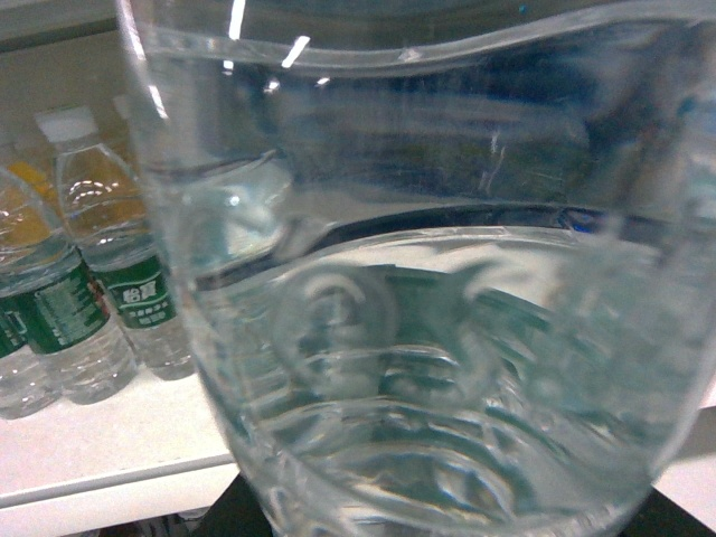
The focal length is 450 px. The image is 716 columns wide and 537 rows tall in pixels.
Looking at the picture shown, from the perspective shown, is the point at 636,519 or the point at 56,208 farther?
the point at 56,208

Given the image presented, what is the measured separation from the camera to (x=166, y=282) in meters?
0.343

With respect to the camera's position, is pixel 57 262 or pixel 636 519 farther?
pixel 57 262

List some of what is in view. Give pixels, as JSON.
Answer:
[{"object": "clear ribbed water bottle", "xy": [425, 314]}]

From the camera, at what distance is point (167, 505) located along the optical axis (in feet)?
1.004

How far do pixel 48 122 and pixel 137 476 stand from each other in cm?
24.4

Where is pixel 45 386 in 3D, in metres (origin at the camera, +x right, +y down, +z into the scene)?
(-0.274, 0.092, 0.379)

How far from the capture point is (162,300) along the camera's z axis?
13.66 inches

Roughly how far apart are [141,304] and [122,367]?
8.2 cm

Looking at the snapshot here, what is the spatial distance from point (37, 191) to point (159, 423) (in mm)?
191

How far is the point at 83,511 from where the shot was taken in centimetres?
30.4

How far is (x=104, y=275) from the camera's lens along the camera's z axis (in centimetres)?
32.8

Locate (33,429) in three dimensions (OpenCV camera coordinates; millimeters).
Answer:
(-272, 123, 363)

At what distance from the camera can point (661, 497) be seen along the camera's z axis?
0.245 feet

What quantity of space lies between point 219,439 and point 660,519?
0.301m

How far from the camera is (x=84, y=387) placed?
1.204 ft

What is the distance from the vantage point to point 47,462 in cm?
32.8
